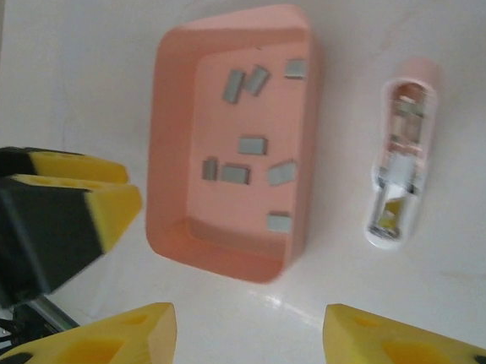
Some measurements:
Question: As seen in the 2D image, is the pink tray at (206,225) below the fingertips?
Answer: No.

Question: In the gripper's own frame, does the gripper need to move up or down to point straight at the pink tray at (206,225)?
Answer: Down.

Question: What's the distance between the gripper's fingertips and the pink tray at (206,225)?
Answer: 205mm.

